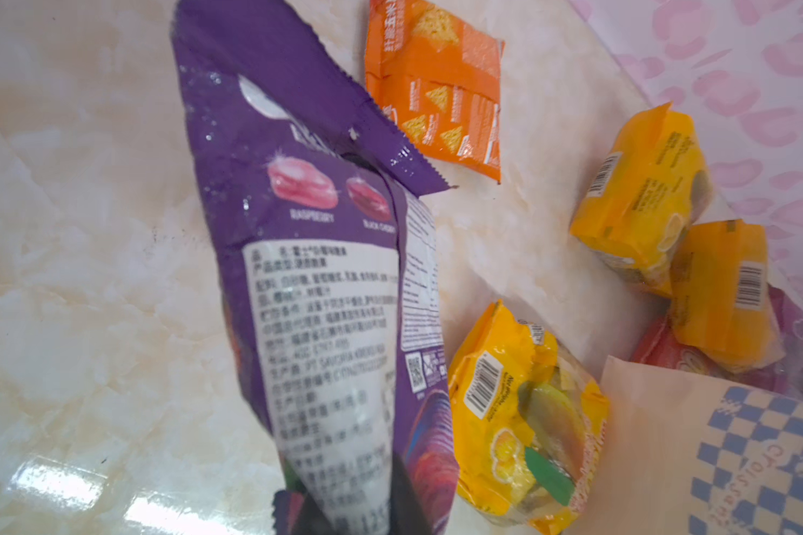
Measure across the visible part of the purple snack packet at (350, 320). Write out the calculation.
Actual span ≈ 10.6 cm
Opposite edges: (285, 2), (388, 506)
Apparent span = √((388 - 285)² + (506 - 2)²) = 514 px
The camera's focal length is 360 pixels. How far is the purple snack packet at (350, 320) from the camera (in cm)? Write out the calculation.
Distance from the camera = focal length · actual span / apparent span = 360 · 10.6 / 514 = 7.4 cm
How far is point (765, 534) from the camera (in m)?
0.231
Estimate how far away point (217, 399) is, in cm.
23.9
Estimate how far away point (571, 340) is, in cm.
38.2
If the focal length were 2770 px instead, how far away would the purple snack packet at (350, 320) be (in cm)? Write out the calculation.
Distance from the camera = focal length · actual span / apparent span = 2770 · 10.6 / 514 = 57.1 cm
